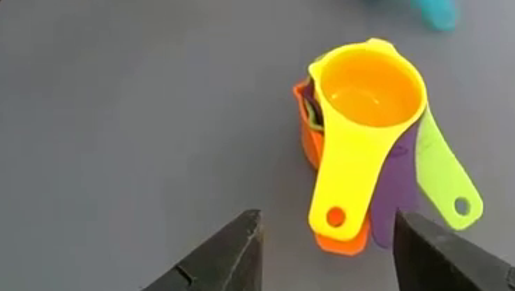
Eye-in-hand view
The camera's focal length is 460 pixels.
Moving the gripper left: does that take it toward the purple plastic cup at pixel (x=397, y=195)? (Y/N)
N
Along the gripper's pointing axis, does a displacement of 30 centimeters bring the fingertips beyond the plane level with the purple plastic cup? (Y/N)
Y
